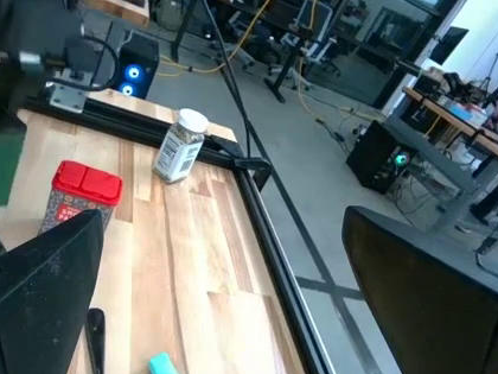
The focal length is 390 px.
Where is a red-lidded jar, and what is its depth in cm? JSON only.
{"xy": [85, 189], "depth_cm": 36.7}
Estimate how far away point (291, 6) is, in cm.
424.5
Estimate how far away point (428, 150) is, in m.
3.21
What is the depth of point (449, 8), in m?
4.63
